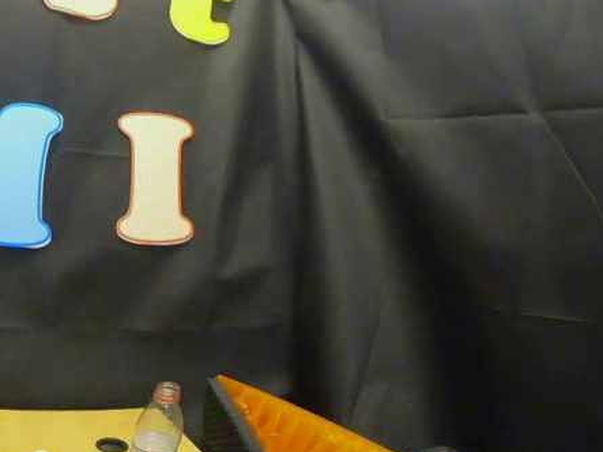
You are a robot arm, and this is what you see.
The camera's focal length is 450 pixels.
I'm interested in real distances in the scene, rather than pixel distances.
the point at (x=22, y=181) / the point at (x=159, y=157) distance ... 27 cm
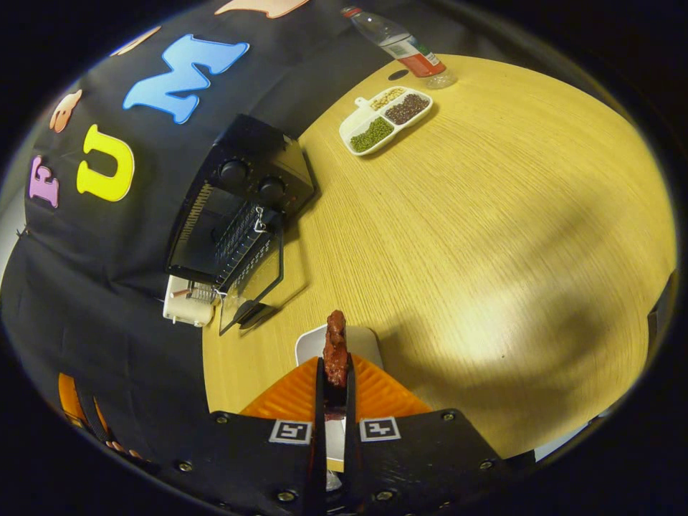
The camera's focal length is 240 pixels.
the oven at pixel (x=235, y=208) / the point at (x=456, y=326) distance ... 54 cm
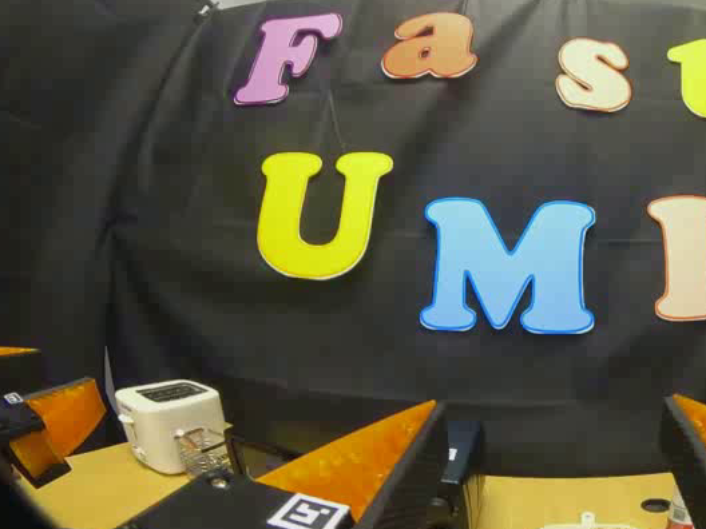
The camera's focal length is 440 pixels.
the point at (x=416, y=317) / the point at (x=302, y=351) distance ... 28 cm
